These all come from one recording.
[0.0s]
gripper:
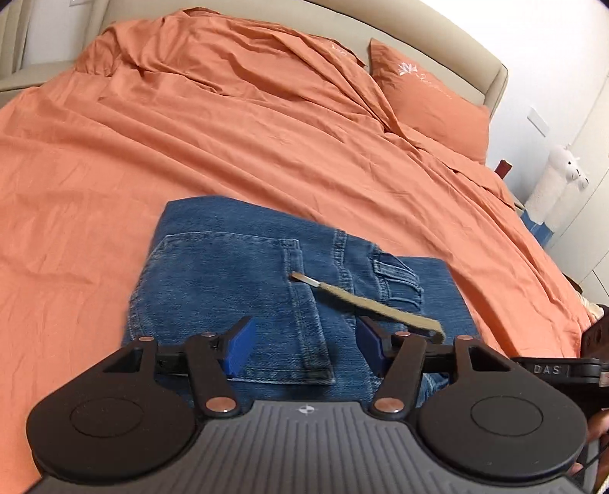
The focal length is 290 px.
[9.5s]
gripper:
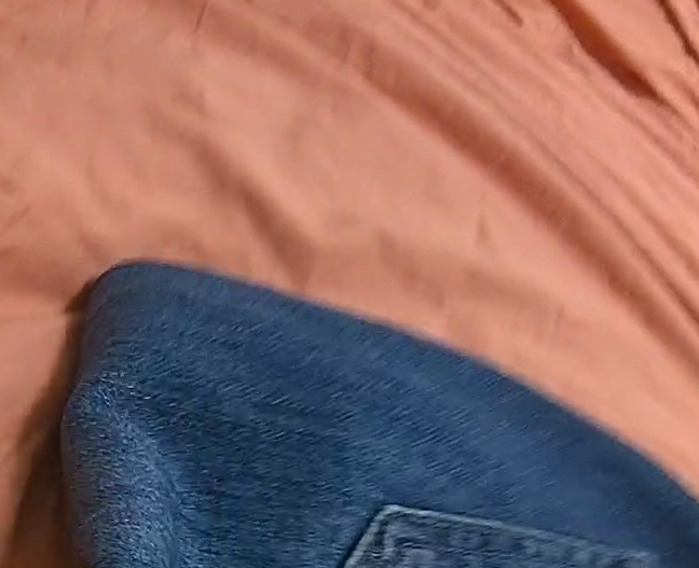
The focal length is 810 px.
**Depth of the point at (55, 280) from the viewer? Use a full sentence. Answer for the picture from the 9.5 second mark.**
The point at (55, 280) has a depth from the camera of 7.7 inches.

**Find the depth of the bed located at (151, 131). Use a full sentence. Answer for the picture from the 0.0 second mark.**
The depth of the bed located at (151, 131) is 13.9 inches.

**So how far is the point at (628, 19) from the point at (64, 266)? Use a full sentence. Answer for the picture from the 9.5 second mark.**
The point at (628, 19) and the point at (64, 266) are 32.2 inches apart.

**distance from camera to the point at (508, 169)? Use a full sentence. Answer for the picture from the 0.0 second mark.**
The image puts the point at (508, 169) at a depth of 52.6 inches.

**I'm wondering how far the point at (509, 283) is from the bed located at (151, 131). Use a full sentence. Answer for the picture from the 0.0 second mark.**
The straight-line distance between the bed located at (151, 131) and the point at (509, 283) is 27.6 inches.

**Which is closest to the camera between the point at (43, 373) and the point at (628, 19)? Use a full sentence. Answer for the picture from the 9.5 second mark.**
Weighing the point at (43, 373) against the point at (628, 19) for camera distance, the nearer is the point at (43, 373).

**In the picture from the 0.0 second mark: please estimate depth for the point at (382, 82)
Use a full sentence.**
The point at (382, 82) lies at roughly 36.6 inches from the camera.

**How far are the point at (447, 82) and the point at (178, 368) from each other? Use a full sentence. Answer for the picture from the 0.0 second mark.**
From the point at (447, 82) to the point at (178, 368) it is 58.2 inches.

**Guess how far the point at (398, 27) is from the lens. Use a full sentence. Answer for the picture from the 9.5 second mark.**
The camera sees the point at (398, 27) at a depth of 18.6 inches.

